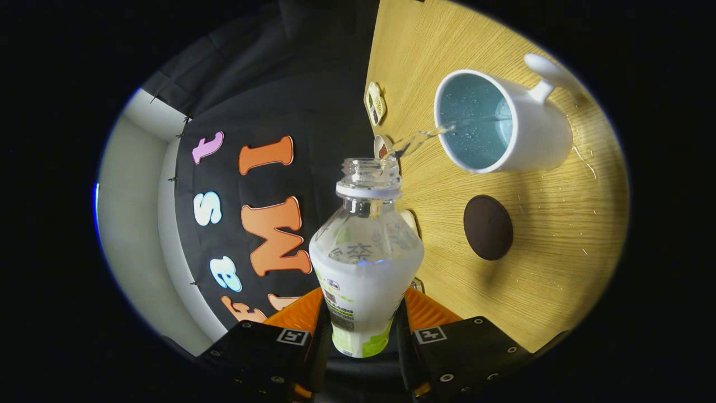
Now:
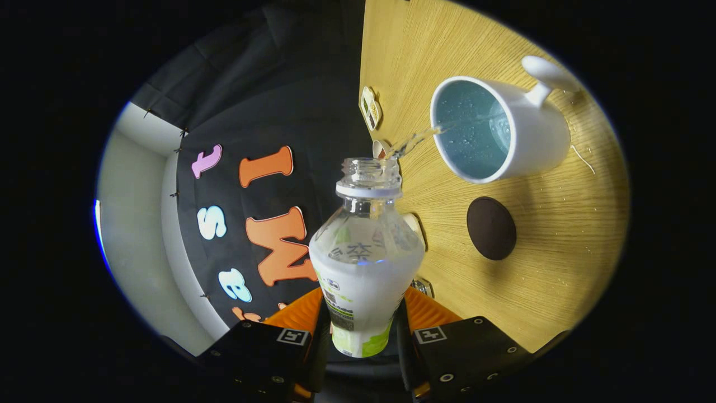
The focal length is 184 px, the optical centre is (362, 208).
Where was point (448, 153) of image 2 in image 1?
[449, 144]
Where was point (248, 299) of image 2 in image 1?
[238, 288]
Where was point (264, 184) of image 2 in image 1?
[262, 173]
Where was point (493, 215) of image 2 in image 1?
[491, 214]
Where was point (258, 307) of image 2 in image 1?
[248, 297]
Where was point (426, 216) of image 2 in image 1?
[423, 213]
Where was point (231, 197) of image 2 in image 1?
[228, 184]
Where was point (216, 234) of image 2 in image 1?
[210, 220]
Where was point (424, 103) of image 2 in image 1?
[429, 100]
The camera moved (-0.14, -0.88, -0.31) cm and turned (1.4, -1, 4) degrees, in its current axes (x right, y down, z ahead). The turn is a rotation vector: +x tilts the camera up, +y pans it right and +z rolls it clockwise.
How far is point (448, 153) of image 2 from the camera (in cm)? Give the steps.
Match in image 1: (449, 144)
Lens distortion: too large to triangulate
Estimated depth ≈ 12.7 cm
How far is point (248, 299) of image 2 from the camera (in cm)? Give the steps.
Match in image 1: (238, 288)
Lens distortion: too large to triangulate
Estimated depth ≈ 72.2 cm
